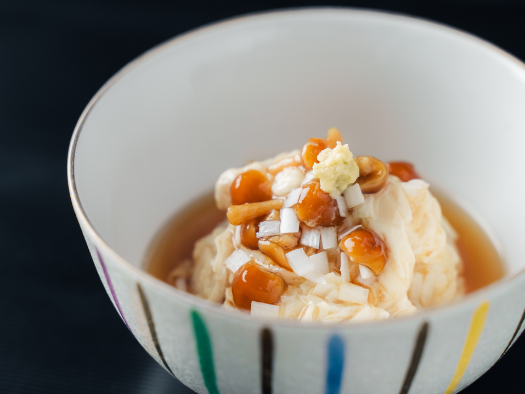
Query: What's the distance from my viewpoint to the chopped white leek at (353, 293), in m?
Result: about 0.183 m
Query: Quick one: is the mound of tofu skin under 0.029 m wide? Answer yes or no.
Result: no
